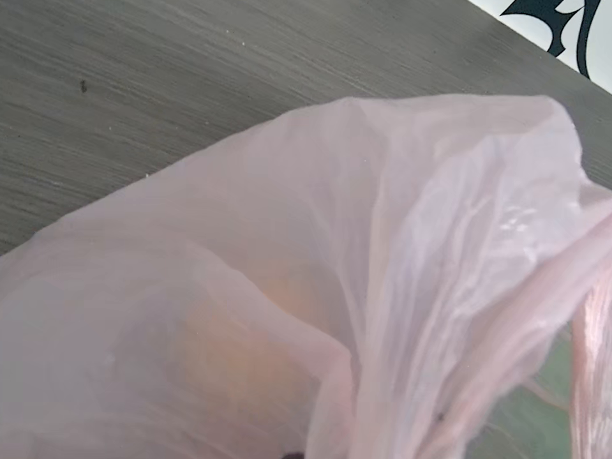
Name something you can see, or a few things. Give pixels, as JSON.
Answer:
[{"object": "thin pink plastic bag", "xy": [140, 369]}]

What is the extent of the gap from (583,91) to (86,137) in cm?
64.0

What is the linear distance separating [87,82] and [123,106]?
2.6cm

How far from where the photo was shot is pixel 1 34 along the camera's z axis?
0.887 ft

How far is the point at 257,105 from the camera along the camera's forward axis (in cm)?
34.2

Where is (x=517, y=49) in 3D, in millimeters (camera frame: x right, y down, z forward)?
(276, -218, 562)

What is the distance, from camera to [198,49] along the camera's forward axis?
0.335 m

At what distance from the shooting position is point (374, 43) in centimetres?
43.5

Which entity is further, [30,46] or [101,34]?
[101,34]

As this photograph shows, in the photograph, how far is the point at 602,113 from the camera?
24.01 inches

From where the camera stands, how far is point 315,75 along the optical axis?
0.382m

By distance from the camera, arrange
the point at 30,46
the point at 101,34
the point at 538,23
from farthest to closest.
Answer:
1. the point at 538,23
2. the point at 101,34
3. the point at 30,46

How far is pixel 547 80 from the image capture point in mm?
570

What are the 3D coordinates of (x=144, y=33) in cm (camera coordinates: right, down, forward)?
(-11.9, -13.5, 31.8)

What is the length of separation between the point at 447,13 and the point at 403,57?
0.119 metres

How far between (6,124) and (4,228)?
62mm

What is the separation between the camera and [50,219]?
24.5cm
